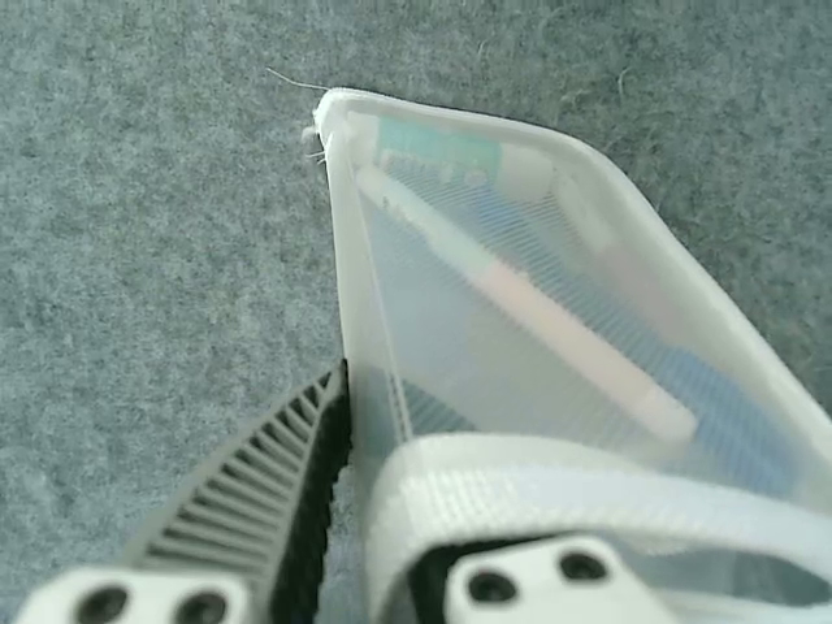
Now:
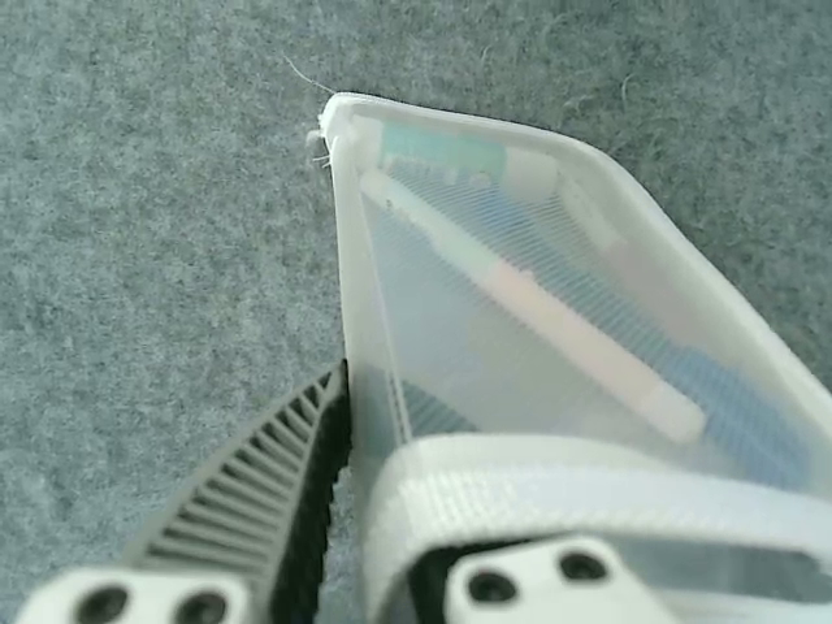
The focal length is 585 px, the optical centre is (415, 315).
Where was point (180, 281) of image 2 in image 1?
[178, 278]
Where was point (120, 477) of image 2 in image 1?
[120, 474]
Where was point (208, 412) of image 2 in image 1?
[208, 409]
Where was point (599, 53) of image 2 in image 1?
[596, 47]
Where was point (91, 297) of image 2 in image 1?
[90, 294]
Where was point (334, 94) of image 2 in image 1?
[329, 90]
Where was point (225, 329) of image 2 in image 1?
[224, 326]
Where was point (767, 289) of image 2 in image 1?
[764, 283]
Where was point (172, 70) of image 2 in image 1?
[168, 66]
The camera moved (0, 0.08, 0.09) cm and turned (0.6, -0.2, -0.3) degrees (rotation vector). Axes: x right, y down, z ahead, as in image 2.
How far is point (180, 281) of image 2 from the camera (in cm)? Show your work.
Match in image 1: (178, 278)
Lens distortion: small
Without the rotation = (178, 278) rotated by (-0.6, 0.2, 0.3) degrees = (181, 283)
Parallax in y = 283 - 281 = 2 px, too small to triangulate
Depth ~ 25.5 cm
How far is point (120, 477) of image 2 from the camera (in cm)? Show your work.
Match in image 1: (120, 474)
Lens distortion: small
Without the rotation = (120, 474) rotated by (-0.6, 0.2, 0.3) degrees = (121, 479)
Parallax in y = 479 - 477 = 2 px, too small to triangulate
Depth ~ 25.6 cm
